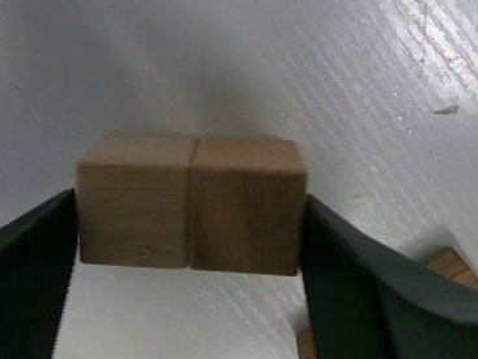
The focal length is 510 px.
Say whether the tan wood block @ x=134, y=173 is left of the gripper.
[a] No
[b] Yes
[b] Yes

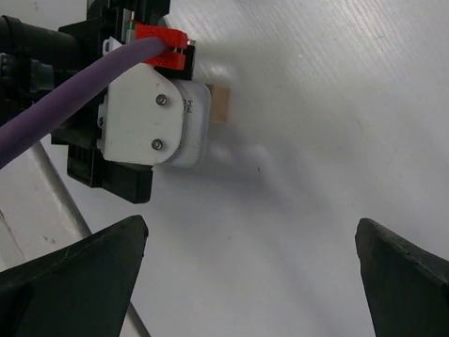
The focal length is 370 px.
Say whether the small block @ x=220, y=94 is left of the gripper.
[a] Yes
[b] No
[a] Yes

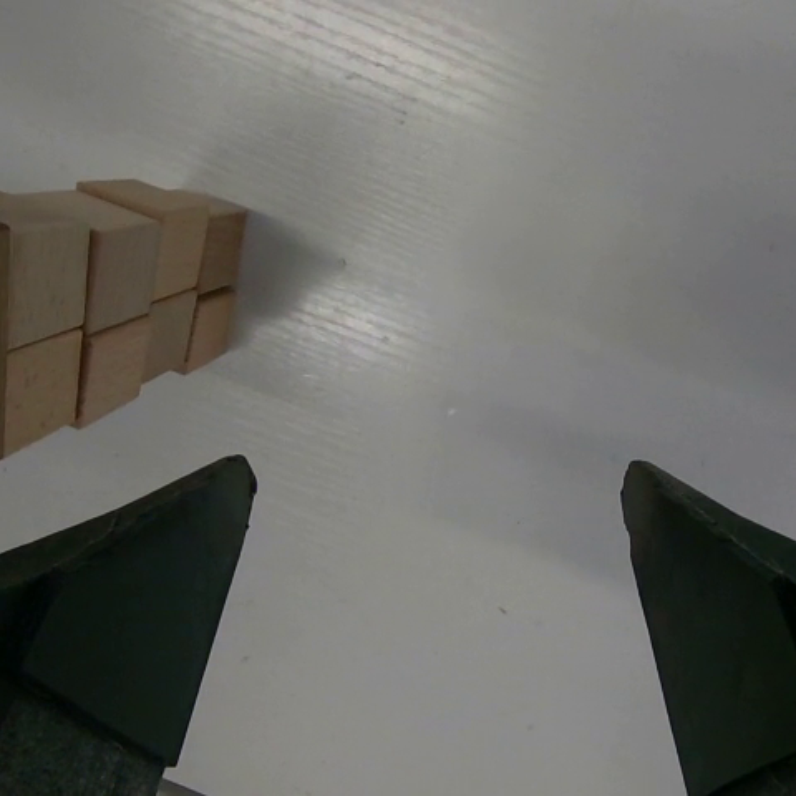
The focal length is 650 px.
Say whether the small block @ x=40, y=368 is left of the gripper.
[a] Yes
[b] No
[a] Yes

